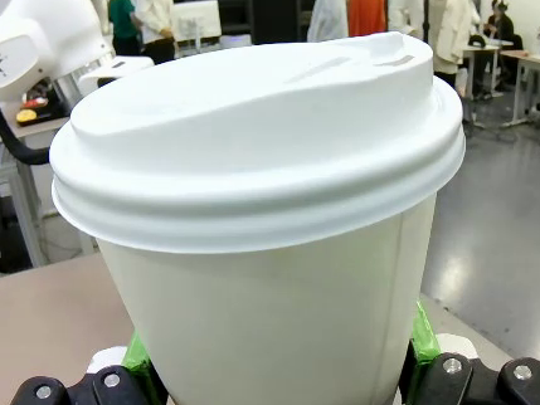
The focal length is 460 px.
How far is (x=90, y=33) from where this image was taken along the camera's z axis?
0.50 metres

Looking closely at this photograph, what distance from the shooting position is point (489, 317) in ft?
6.45

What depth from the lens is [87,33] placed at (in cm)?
49.5

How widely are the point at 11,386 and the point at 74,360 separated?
4.40 inches

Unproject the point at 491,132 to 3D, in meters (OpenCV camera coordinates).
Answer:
(2.311, -0.715, 4.374)

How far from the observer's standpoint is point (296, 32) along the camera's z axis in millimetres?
7099

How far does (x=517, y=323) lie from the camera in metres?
1.89

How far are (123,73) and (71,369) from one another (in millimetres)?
439

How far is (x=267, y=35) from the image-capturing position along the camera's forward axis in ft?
22.62

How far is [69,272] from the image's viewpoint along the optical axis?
852 millimetres

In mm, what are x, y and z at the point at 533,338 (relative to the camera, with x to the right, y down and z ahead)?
(1189, 628, 1782)

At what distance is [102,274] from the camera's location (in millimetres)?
847

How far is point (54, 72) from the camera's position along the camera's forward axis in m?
0.49

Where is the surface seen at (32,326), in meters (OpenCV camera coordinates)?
(-0.411, 0.217, 0.704)

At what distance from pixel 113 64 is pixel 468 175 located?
11.257ft
